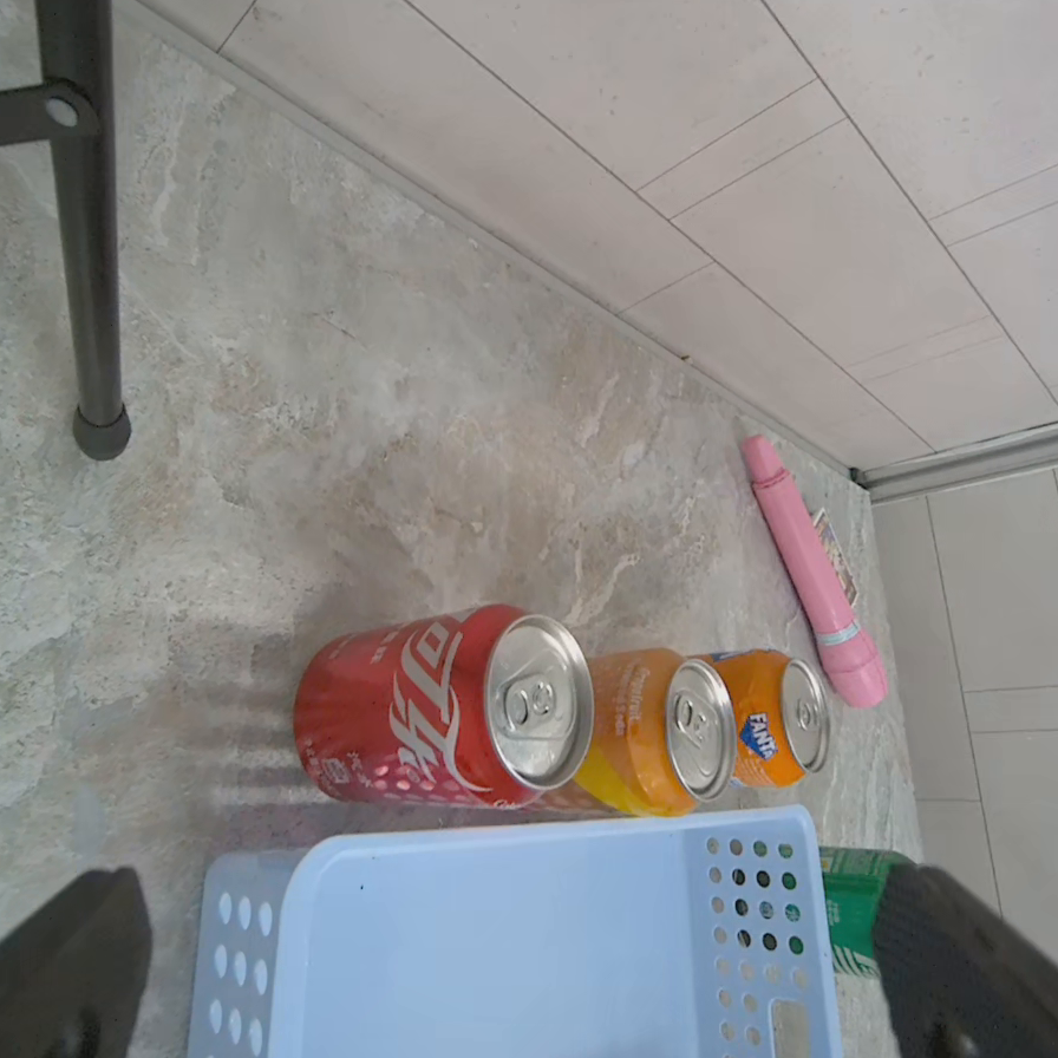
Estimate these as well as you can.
Question: To make the green aluminium soda can @ (860, 869)'s bounding box enclose the red Coca-Cola can @ (443, 707) as well, do you extend it on the right or left side?
Answer: Left

Question: If something struck the green aluminium soda can @ (860, 869) on its left as seen in the photo, would the green aluminium soda can @ (860, 869) move toward the edge or the middle of the frame?
Answer: The edge

Question: If the camera moved only as far as the red Coca-Cola can @ (443, 707) is away, would it still fall short of the green aluminium soda can @ (860, 869)?
Answer: Yes

Question: If the red Coca-Cola can @ (443, 707) and the green aluminium soda can @ (860, 869) were slid sideways until both sat on one line of sight from the camera, which would block the view of the other, the green aluminium soda can @ (860, 869) or the red Coca-Cola can @ (443, 707)?
Answer: The red Coca-Cola can

